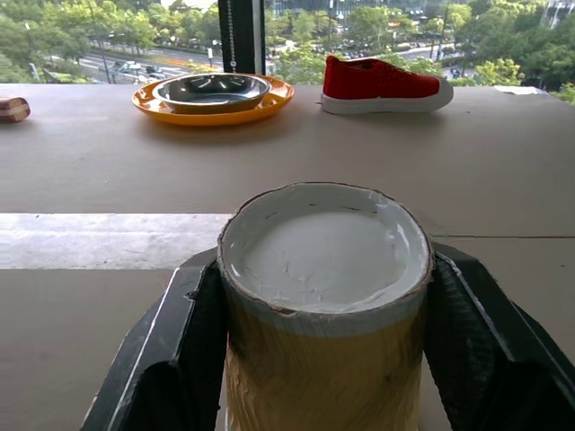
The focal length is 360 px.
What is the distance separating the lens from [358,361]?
0.072m

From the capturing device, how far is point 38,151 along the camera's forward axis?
39.6cm

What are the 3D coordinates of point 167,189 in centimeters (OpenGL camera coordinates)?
(-9.7, 2.2, -31.2)

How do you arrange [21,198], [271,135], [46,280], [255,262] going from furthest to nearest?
[271,135] > [21,198] > [46,280] > [255,262]

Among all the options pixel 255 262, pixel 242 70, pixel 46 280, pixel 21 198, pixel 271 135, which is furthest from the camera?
pixel 242 70

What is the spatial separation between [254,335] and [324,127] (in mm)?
405

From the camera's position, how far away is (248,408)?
0.286ft

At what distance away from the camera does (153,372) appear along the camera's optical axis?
2.36 inches

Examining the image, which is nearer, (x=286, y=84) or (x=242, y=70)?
(x=286, y=84)

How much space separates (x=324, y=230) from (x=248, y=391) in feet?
0.141

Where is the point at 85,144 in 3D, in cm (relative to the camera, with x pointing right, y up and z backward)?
(-22.0, 8.1, -41.0)

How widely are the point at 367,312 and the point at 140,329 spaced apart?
42 mm

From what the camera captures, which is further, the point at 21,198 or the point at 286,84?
the point at 286,84

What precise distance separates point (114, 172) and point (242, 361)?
309 millimetres

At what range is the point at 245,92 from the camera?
52.2cm

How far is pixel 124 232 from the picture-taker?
258 mm

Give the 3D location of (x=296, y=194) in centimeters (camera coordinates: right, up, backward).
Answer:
(0.5, 0.6, -10.3)

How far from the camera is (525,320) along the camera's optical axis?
64mm

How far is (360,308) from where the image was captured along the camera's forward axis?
0.226ft

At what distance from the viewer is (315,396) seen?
77mm

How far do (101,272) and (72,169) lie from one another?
177 millimetres

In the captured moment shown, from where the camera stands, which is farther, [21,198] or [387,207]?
[21,198]

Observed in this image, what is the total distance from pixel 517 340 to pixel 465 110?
0.534 m
